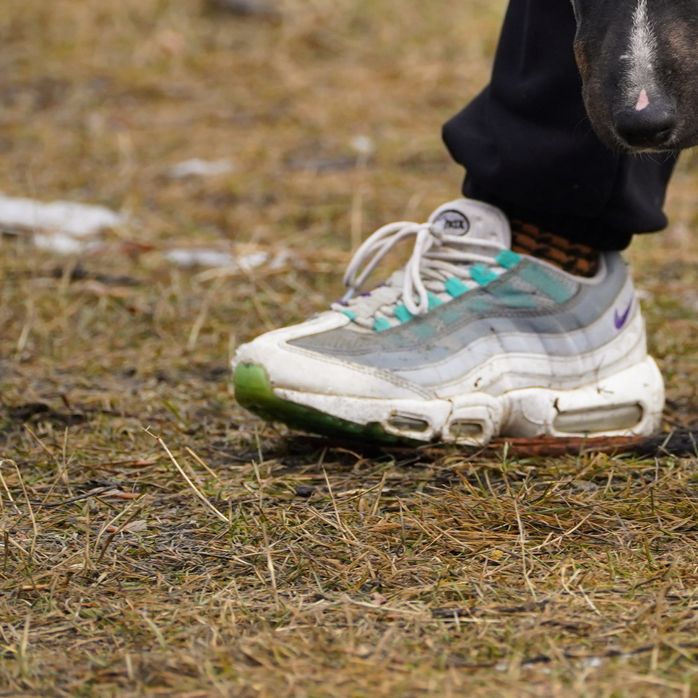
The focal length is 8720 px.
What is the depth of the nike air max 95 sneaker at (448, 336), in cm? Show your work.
Edge pixels: (233, 374), (661, 374)
Actual size across the view ≈ 28.0 cm
Apparent size = 661 - 233 = 428 px
Distance = focal length × actual size / apparent size = 8720 × 28.0 / 428 = 570.5 cm
